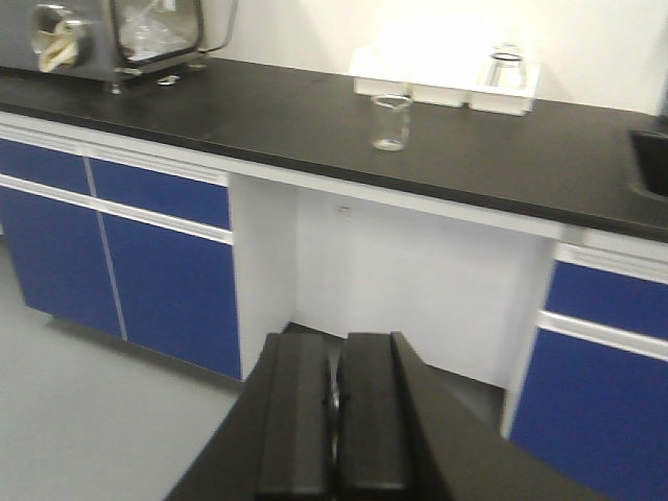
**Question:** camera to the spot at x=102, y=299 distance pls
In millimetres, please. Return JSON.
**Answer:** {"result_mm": 1445}

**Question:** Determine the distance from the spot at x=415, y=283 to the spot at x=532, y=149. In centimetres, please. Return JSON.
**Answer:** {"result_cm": 48.9}

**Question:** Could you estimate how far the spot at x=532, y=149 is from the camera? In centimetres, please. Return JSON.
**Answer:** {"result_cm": 107.4}

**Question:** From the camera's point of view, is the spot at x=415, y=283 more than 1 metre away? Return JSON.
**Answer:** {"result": true}

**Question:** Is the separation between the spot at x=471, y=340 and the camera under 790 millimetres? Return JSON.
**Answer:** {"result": false}

